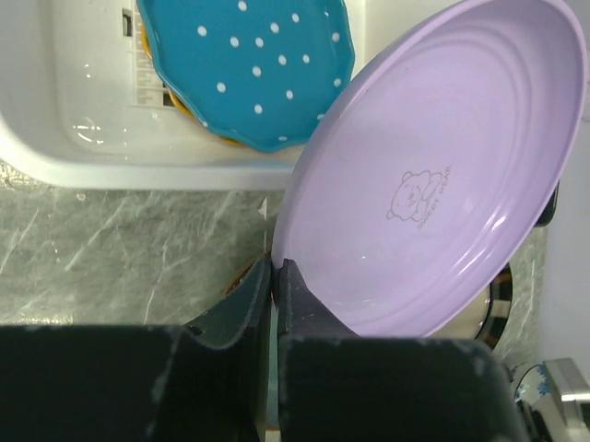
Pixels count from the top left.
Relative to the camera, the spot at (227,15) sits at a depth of 29.7 centimeters.
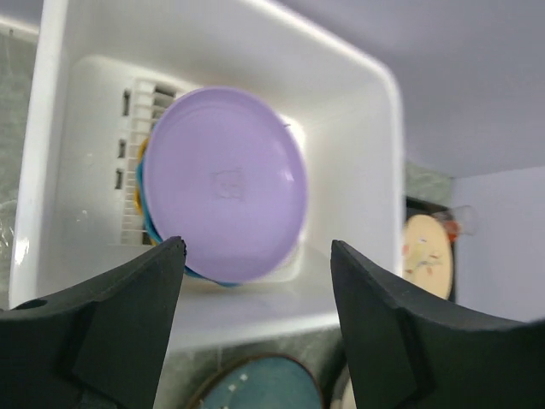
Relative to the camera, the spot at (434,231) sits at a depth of 70.5 centimeters.
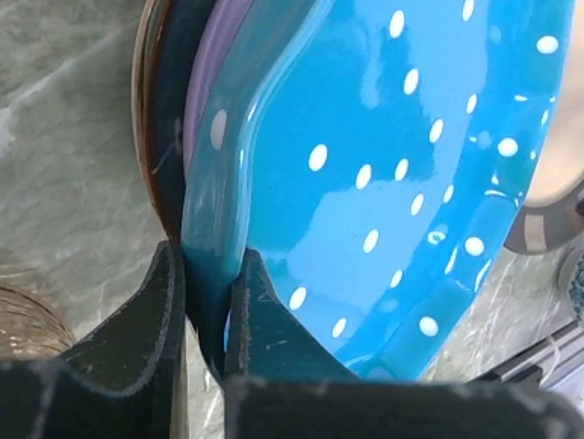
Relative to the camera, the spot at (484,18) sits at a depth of 22.3 centimeters.
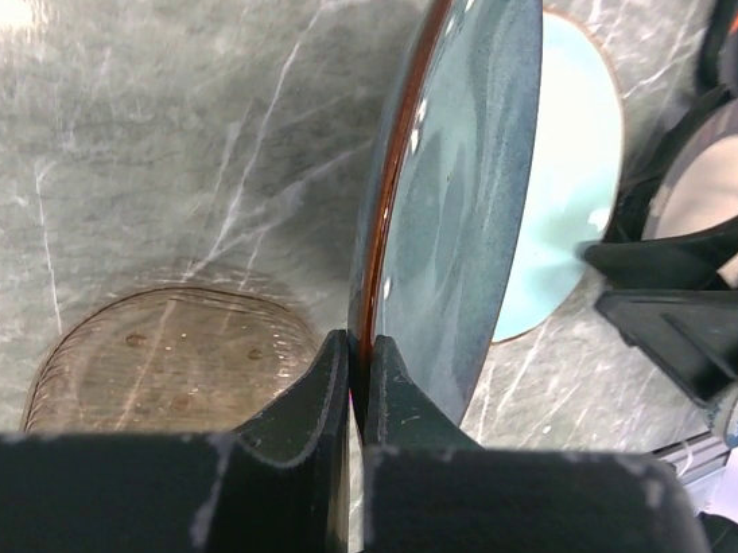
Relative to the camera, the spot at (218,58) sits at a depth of 24.3 centimeters.
